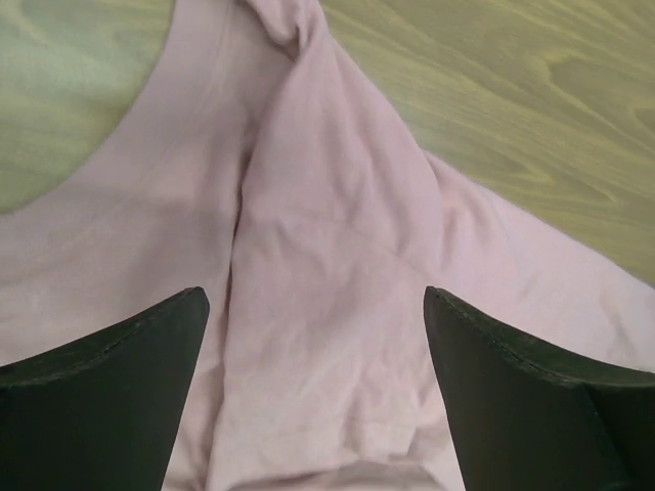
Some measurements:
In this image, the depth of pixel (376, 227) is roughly 259 millimetres.
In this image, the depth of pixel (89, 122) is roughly 181 millimetres.
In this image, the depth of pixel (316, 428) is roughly 293 millimetres.
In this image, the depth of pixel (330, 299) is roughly 263 millimetres.
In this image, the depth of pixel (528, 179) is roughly 298 millimetres.
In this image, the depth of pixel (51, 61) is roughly 169 millimetres.
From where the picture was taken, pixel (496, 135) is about 274 millimetres away.
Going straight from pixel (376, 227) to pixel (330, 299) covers 55 millimetres.
